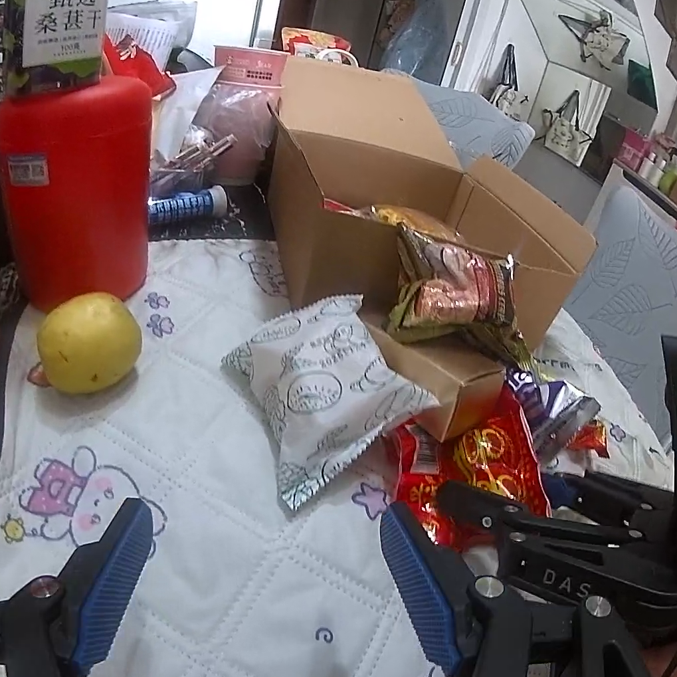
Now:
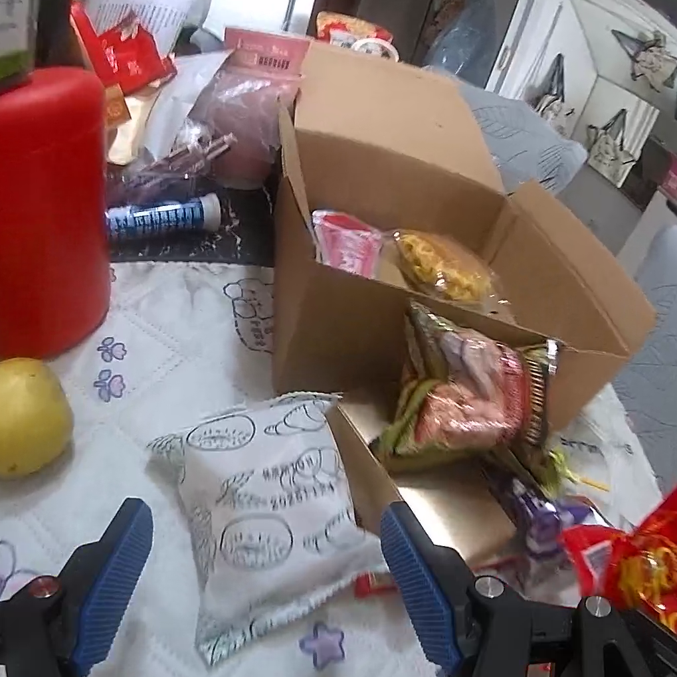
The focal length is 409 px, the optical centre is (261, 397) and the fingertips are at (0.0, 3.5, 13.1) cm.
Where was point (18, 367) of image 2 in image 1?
[95, 295]
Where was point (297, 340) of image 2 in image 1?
[312, 278]
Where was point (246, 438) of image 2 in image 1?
[295, 328]
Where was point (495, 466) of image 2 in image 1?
[477, 348]
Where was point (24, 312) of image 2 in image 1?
[83, 269]
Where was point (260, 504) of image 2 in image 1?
[312, 365]
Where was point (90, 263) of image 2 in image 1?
[137, 230]
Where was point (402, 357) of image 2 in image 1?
[397, 272]
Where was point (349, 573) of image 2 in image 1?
[391, 414]
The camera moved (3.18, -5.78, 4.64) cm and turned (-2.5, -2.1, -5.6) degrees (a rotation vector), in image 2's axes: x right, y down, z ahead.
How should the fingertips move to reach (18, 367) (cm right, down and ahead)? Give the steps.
Same point in image 1: (95, 295)
Lens distortion: too large to triangulate
Depth ≈ 15.5 cm
Right of the camera ≈ -10.6 cm
Down from the camera ≈ -1.3 cm
From the fingertips = (right, down, depth) - fingertips = (-10.6, -1.3, 15.5) - (0.0, 3.5, 13.1) = (-10.6, -4.8, 2.4) cm
If I closed now, would that point be between the fingertips? no
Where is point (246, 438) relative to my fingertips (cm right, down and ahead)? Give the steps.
Same point in image 1: (295, 328)
Lens distortion: small
Without the rotation = (295, 328) rotated by (2.5, 2.1, 5.6) degrees = (318, 314)
Disparity in y = 314 - 438 = -124 px
Pixels from centre = 314 - 397 = -83 px
Depth = (focal length · move down - pixels from centre · move ahead) / disparity = (409 · (-5.78) - (-83) · 4.64) / (-124) = (-2364.02 - (-385.12)) / (-124) = -1978.9 / (-124) = 16.0 cm
Right of the camera = (x - centre x) · depth / focal length = (246 - 261) · 16.0 / 409 = -0.6 cm
Down from the camera = (y - centre y) · depth / focal length = (438 - 397) · 16.0 / 409 = 1.6 cm
From the fingertips = (right, down, depth) - fingertips = (-0.6, 1.6, 16.0) - (0.0, 3.5, 13.1) = (-0.6, -1.9, 2.9) cm
If I closed now, would that point be between the fingertips? no
